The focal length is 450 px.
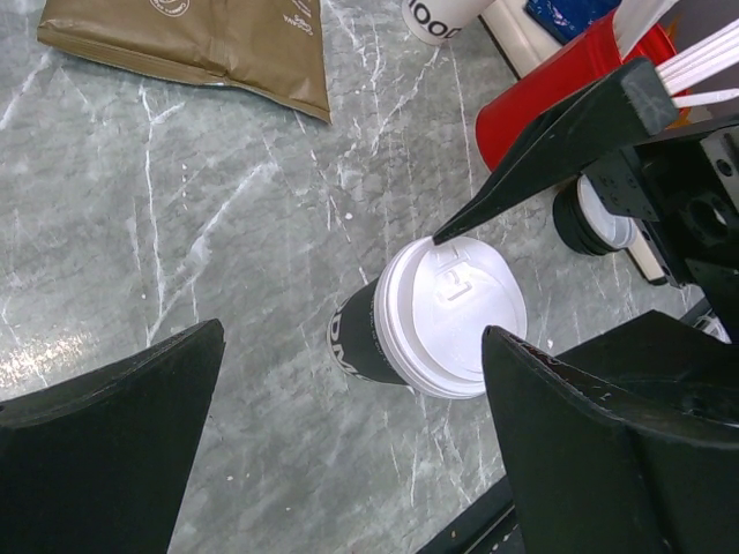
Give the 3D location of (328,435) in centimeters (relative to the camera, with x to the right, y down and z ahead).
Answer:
(-2.8, 11.0, 31.9)

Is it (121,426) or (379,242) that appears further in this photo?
(379,242)

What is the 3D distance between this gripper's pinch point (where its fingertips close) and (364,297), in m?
0.142

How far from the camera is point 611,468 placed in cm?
7.0

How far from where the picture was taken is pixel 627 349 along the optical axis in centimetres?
20.9

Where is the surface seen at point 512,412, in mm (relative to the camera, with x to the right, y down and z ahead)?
(37, 34, 116)

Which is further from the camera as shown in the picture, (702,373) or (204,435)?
(204,435)

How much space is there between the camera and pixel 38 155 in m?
0.270

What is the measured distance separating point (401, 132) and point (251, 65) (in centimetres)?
14.9

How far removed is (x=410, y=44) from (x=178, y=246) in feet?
1.028

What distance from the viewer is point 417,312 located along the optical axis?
0.750 ft

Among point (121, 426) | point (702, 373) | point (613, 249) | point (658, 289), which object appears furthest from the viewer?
point (658, 289)

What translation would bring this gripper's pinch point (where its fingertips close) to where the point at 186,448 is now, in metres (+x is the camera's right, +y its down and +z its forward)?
(-0.043, 0.028, -0.028)

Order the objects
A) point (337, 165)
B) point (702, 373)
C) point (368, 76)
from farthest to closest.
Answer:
point (368, 76) > point (337, 165) > point (702, 373)

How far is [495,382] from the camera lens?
132 mm

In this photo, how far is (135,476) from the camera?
0.312ft

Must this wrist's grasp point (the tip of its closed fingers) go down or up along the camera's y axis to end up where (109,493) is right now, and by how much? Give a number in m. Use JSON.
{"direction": "down", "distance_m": 0.023}

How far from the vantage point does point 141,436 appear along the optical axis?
0.320 feet

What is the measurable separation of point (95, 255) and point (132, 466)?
0.722ft

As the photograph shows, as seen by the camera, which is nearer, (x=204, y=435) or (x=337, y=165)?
(x=204, y=435)

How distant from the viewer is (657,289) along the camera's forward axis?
1.894ft

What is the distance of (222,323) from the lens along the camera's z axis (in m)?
0.301

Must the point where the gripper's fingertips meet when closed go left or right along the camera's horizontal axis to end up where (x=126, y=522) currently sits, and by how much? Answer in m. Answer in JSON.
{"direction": "left", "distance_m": 0.044}

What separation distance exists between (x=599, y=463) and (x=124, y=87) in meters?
0.347

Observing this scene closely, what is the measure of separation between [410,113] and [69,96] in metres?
0.276

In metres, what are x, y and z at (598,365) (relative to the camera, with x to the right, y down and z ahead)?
(0.108, 0.040, 0.210)

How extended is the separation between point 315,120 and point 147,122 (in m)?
0.130
